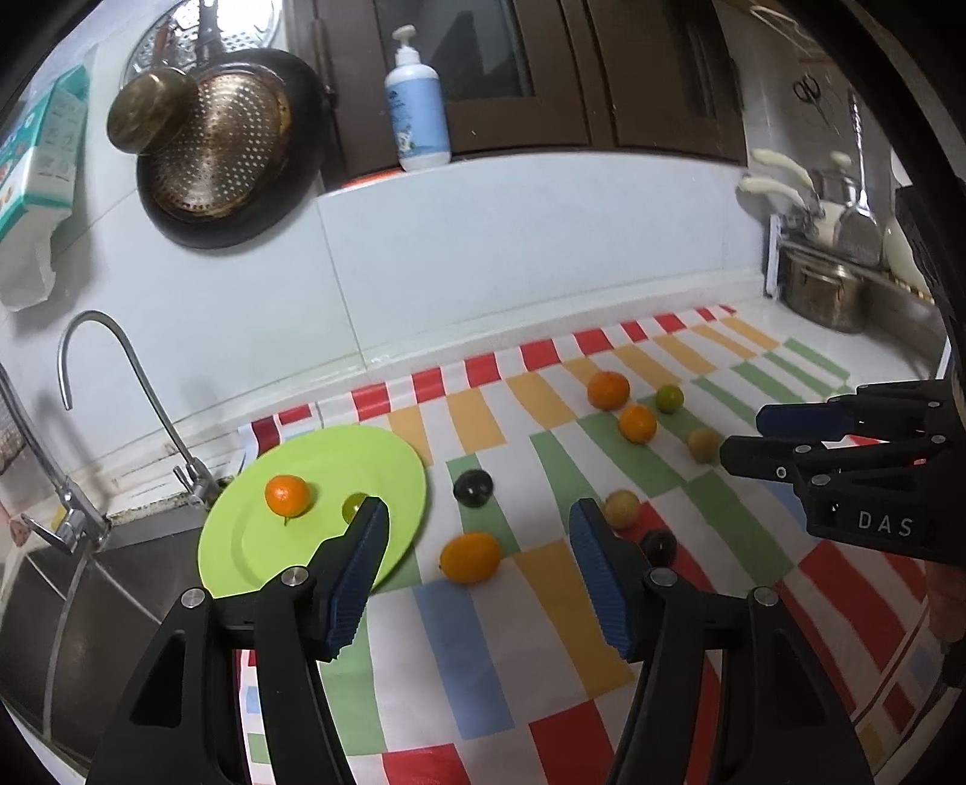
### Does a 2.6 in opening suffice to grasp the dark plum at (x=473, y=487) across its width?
yep

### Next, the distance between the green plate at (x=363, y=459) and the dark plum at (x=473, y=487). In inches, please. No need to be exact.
Roughly 5 in in a straight line.

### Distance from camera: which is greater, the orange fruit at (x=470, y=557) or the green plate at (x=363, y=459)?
Looks like the green plate.

